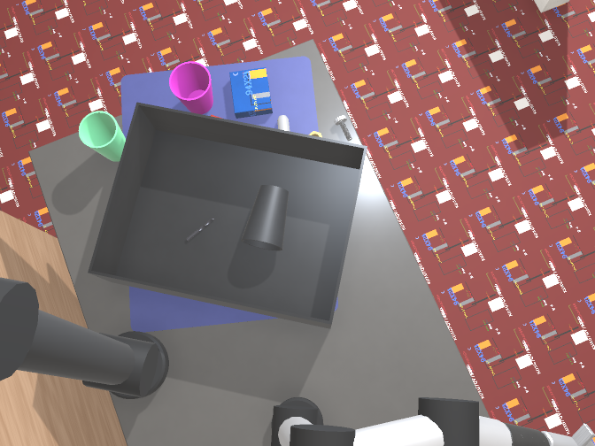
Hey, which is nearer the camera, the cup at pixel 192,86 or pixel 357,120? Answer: cup at pixel 192,86
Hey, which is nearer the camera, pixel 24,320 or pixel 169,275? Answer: pixel 24,320
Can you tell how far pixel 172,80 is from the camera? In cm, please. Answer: 113.0
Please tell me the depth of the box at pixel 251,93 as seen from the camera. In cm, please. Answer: 118.3
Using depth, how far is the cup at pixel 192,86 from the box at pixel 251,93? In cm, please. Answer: 11.3
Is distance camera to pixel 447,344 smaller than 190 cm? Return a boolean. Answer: True
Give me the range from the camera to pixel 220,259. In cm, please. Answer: 114.0
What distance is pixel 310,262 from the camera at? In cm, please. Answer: 113.3
